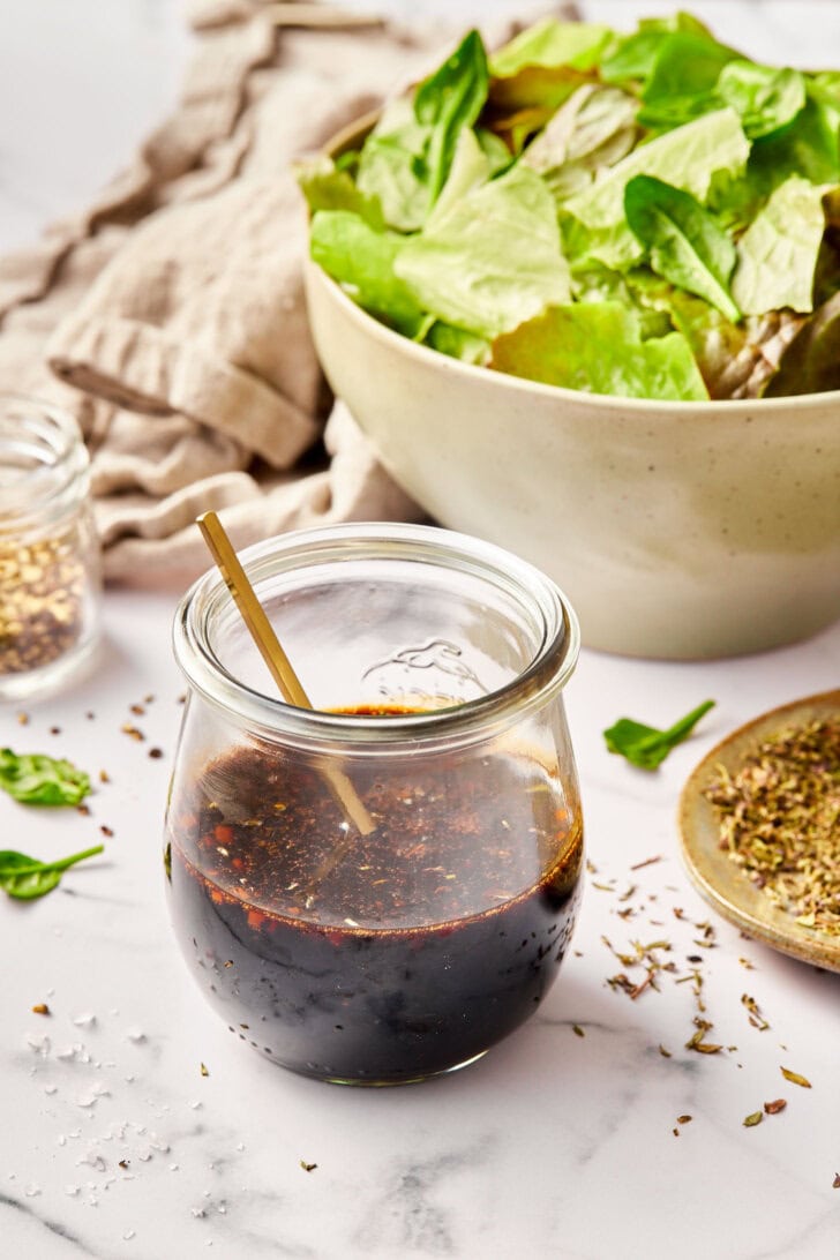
From where this photo was taken, how far away is the jar rim at column 381, row 727 (centimeters)? Answer: ~43.9 cm
Given 30 cm, is the glass jar at column 422, row 778 nearer the camera than that? Yes or no? Answer: No
The balsamic vinaigrette at column 380, row 908 is how far from the camera (centimeters)? Answer: ~45.5 cm
